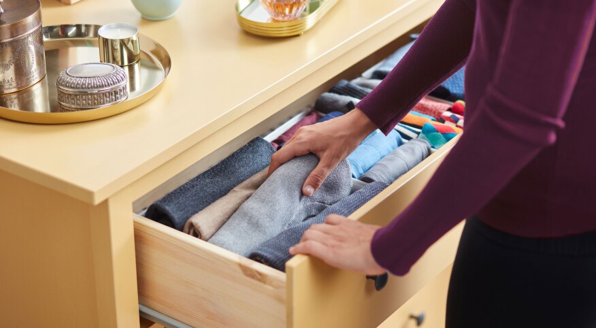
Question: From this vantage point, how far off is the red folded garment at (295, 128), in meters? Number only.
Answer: 1.78

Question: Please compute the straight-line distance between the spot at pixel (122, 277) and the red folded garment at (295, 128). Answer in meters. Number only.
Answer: 0.52

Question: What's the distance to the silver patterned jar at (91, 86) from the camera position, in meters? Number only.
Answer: 1.37

